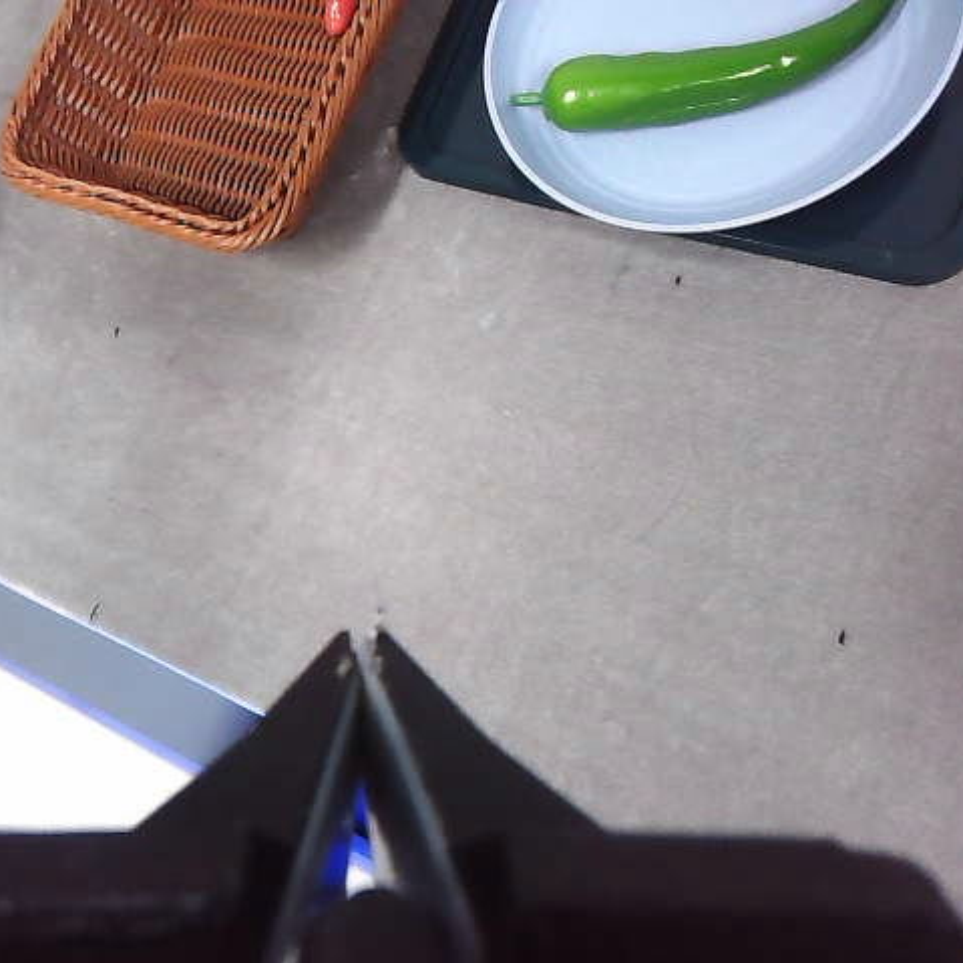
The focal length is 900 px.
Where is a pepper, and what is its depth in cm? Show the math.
Location: (698, 77)
Opposite edges: (701, 48), (715, 115)
Size in the image = √((715 - 701)² + (115 - 48)²) = 68 px
Real size ≈ 2.9 cm
Depth = focal length × real size / size in the image = 900 × 2.9 / 68 = 38.4 cm
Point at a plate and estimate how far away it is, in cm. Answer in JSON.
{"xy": [748, 169], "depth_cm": 40.2}
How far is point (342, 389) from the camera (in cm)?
45.4
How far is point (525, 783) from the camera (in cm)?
8.7
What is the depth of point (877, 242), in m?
0.38
